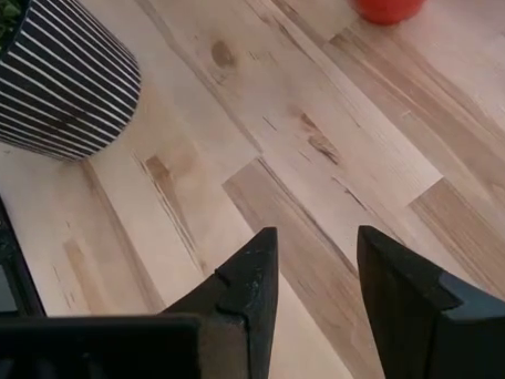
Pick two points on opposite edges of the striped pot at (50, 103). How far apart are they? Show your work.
Real span ≈ 11.6 cm
Opposite edges: (17, 145), (99, 22)
Span in the image = √((99 - 17)² + (145 - 22)²) = 148 px
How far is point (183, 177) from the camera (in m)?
0.300
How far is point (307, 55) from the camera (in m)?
0.301
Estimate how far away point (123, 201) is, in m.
0.308
